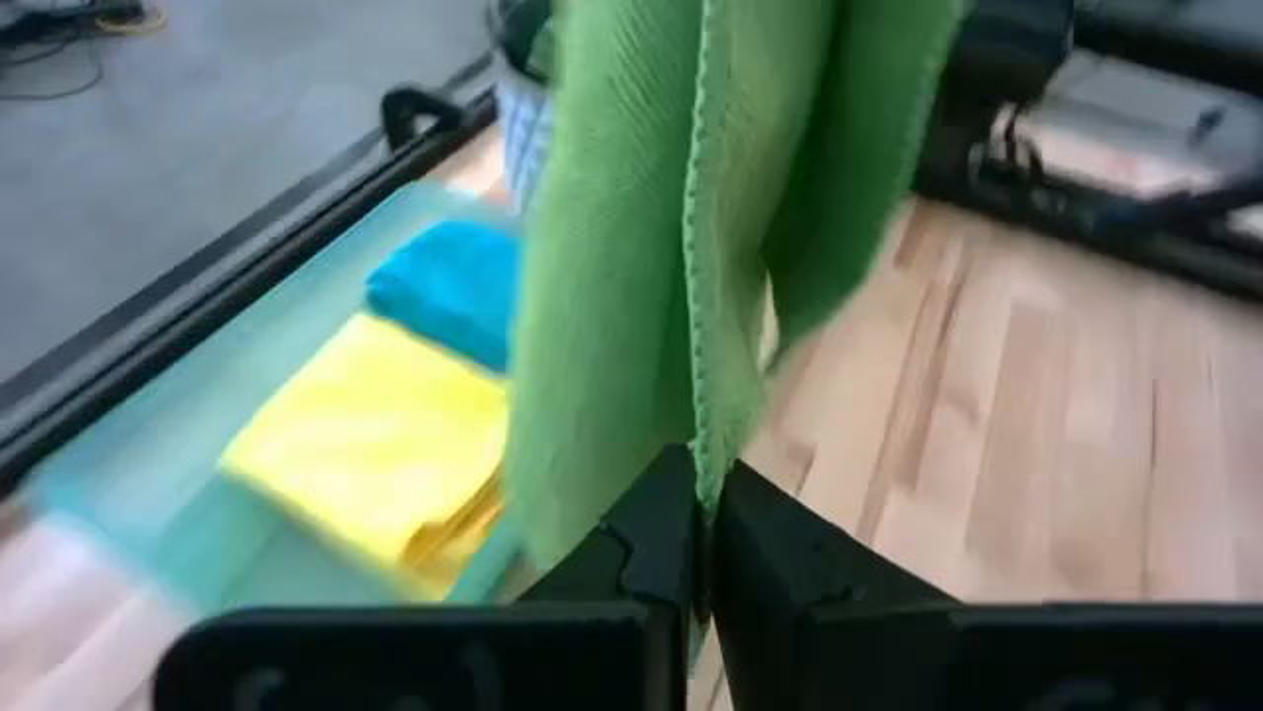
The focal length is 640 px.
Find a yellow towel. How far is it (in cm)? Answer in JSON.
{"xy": [370, 445], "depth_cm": 31.8}
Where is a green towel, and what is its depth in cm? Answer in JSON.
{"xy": [742, 107], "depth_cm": 8.8}
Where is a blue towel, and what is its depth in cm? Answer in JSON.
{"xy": [445, 283], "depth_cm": 35.6}
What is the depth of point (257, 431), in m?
0.322
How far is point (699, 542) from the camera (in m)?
0.088
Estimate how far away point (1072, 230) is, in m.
0.488
